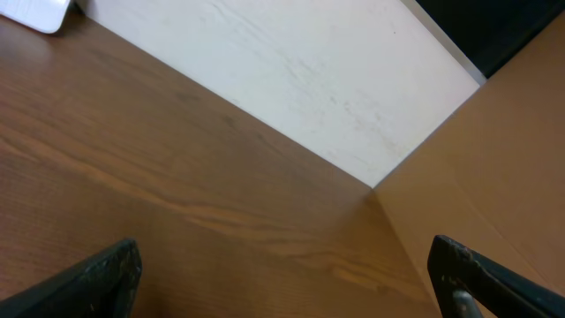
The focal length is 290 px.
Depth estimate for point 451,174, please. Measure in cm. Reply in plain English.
From where the picture was taken, point 451,174 is about 60.1 centimeters away.
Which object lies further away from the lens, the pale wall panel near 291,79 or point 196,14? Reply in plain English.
Out of the pale wall panel near 291,79 and point 196,14, the one further from the camera is the pale wall panel near 291,79.
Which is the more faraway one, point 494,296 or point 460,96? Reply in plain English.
Of the pair point 494,296 and point 460,96, the one farther out is point 460,96.
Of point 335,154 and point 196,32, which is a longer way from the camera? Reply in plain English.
Ranking point 335,154 and point 196,32 by depth, the farther comes out as point 335,154.
